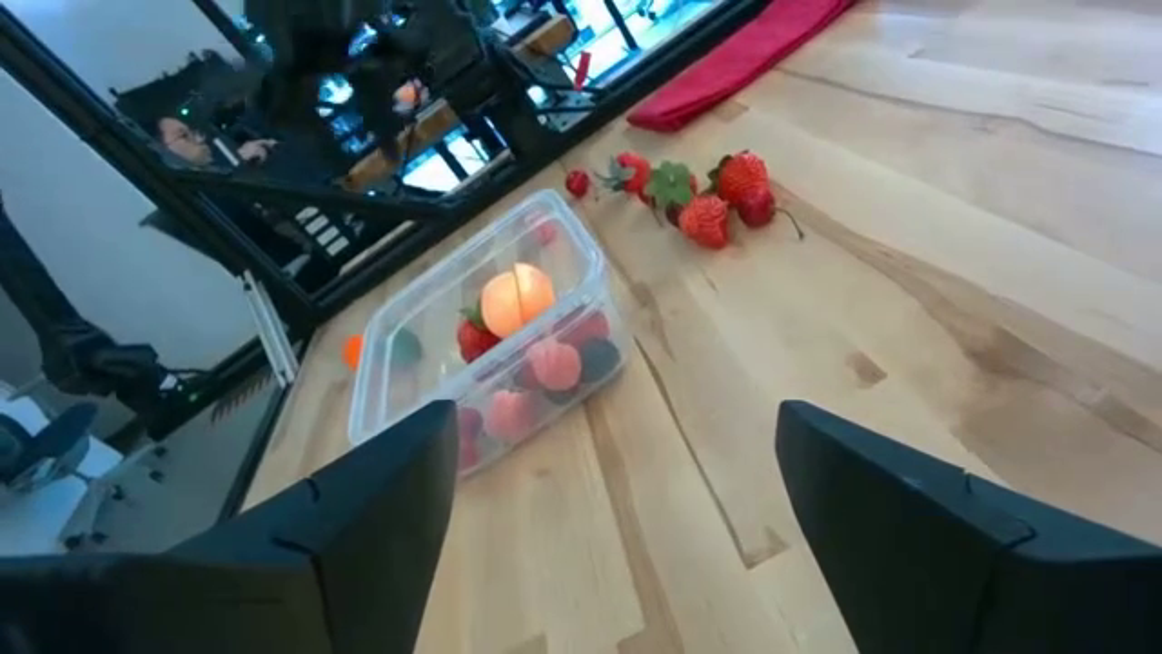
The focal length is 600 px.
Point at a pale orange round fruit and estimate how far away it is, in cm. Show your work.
Location: (518, 297)
Edges: (483, 321), (546, 275)
Apparent span = √((546 − 483)² + (321 − 275)²) = 78 px
True span ≈ 5.1 cm
Depth = focal length × true span / apparent span = 600 × 5.1 / 78 = 39.2 cm
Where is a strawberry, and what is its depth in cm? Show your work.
Location: (703, 220)
Edges: (704, 195), (704, 246)
Apparent span = 246 − 195 = 51 px
True span ≈ 3.2 cm
Depth = focal length × true span / apparent span = 600 × 3.2 / 51 = 37.6 cm
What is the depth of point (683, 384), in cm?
30.5
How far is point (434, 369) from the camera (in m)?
0.443
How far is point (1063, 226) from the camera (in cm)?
24.6
